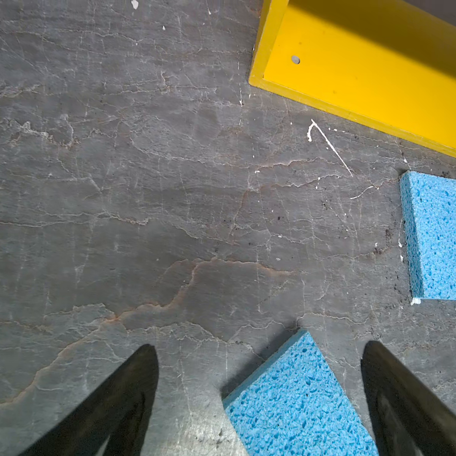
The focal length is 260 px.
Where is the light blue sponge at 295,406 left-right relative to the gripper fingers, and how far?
2.5 centimeters to the right, roughly.
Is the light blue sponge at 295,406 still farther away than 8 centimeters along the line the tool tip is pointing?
No
